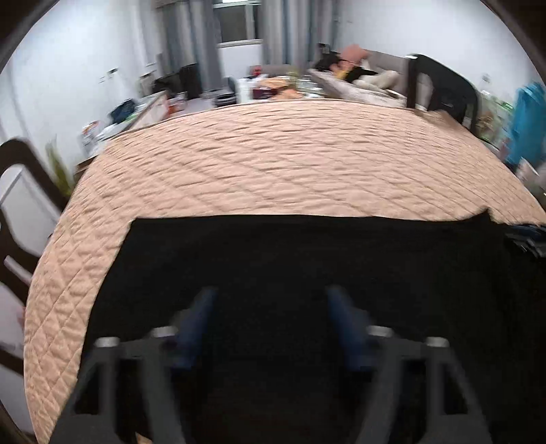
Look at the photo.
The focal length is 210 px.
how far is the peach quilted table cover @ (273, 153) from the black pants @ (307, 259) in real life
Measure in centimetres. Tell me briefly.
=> Close to 13.5 centimeters.
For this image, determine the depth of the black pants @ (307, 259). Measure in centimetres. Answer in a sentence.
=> The depth is 14.0 centimeters.
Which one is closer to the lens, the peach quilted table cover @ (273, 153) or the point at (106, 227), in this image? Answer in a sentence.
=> The nearer one is the point at (106, 227).
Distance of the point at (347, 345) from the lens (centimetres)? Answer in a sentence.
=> That's 6.9 centimeters.
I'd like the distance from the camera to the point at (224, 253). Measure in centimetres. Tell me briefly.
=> Close to 14.4 centimeters.
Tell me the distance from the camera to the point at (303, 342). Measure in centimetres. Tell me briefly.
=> Close to 10.6 centimeters.
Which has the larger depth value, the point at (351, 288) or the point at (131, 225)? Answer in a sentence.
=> The point at (131, 225) is the farther one.
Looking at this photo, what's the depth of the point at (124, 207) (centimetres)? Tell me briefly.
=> Looks like 18.0 centimeters.
